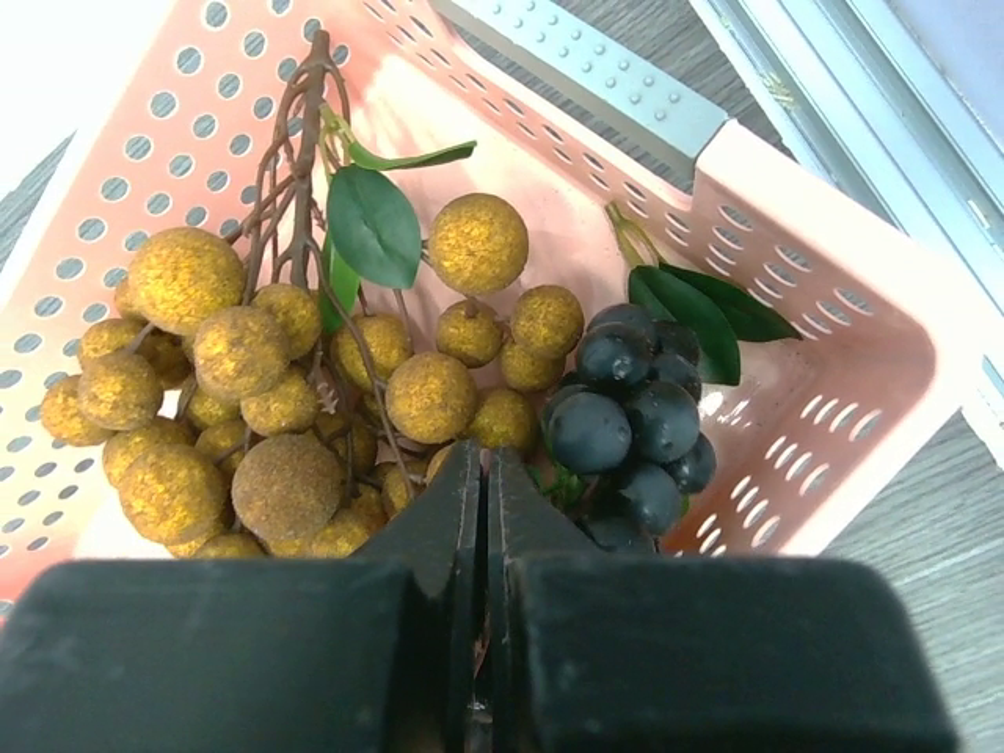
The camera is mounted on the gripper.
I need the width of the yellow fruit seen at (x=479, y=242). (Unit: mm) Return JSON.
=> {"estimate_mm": 26}
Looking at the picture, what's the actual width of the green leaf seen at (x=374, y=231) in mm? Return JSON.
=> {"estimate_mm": 27}
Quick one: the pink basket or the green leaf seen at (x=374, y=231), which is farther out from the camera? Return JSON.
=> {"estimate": "green leaf"}
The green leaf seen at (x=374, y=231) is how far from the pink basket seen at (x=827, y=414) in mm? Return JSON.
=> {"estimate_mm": 129}
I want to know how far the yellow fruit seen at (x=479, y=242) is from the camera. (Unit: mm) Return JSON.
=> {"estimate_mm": 158}
